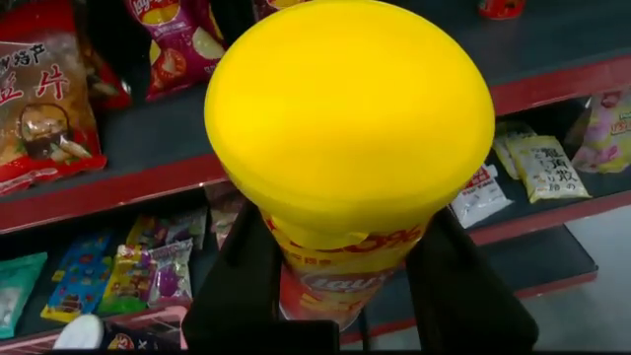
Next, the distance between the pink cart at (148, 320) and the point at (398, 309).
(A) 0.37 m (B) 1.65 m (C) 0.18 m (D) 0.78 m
(D) 0.78 m
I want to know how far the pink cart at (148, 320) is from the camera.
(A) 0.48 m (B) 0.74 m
(A) 0.48 m
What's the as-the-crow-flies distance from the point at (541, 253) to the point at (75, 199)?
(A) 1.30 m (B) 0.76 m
(A) 1.30 m
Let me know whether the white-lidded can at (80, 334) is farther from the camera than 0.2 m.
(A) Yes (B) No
(A) Yes
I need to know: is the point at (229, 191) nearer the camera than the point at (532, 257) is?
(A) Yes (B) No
(A) Yes
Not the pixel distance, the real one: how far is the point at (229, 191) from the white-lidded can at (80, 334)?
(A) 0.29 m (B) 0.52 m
(B) 0.52 m
